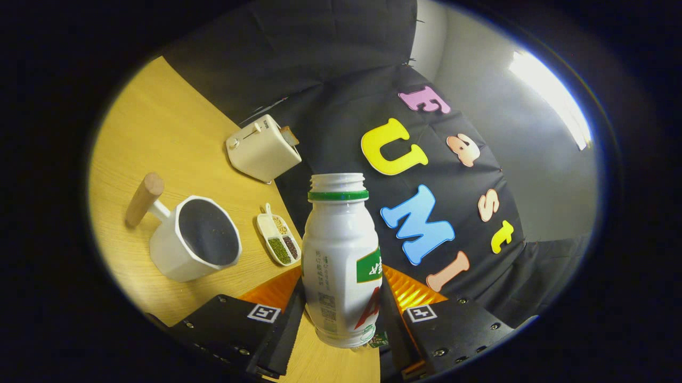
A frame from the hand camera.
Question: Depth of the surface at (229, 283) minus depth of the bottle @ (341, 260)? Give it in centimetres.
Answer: 8.6 cm.

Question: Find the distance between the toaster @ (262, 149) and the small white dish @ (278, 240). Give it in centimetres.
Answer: 25.3 cm.

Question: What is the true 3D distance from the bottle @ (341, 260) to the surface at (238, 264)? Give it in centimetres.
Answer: 22.4 cm.

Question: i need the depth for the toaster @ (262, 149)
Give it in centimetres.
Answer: 38.1 cm.

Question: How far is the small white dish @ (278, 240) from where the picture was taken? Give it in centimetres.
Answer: 36.8 cm.

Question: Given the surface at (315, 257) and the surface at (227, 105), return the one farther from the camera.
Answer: The surface at (227, 105).

